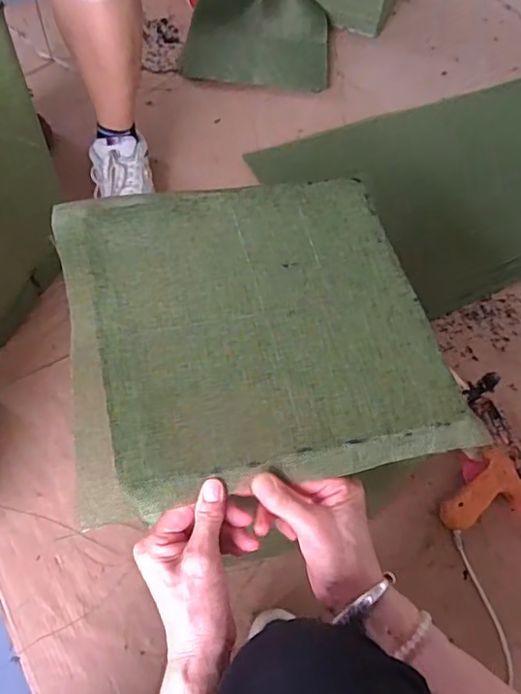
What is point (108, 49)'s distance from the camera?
2.797 feet

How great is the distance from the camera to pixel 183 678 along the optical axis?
0.339 m

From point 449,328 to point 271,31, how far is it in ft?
2.730

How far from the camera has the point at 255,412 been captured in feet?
1.368

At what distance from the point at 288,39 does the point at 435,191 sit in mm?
537

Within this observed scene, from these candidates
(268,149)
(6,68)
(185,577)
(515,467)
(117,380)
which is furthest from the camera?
(268,149)

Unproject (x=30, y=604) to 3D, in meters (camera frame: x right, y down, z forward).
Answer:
(-0.301, 0.337, 0.698)

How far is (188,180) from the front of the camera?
111.3 centimetres

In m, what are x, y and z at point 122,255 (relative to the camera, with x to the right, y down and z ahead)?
(-0.122, -0.081, 0.490)

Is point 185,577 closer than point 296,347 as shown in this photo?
Yes

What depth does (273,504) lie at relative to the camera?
386 mm

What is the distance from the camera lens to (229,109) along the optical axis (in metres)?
1.234

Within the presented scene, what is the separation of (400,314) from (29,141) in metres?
0.616

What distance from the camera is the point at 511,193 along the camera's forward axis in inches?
43.08

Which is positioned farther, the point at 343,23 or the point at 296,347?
the point at 343,23

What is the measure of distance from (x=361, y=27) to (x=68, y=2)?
805mm

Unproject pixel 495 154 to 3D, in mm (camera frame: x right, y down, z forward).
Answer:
(455, -372, 1099)

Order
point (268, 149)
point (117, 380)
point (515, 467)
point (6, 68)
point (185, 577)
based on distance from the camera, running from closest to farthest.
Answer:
point (185, 577), point (117, 380), point (6, 68), point (515, 467), point (268, 149)

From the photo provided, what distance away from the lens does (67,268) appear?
0.477 metres

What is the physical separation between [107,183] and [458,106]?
692mm

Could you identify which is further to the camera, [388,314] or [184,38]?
[184,38]

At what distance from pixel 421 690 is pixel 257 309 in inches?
11.66

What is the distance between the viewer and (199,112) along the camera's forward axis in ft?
4.006
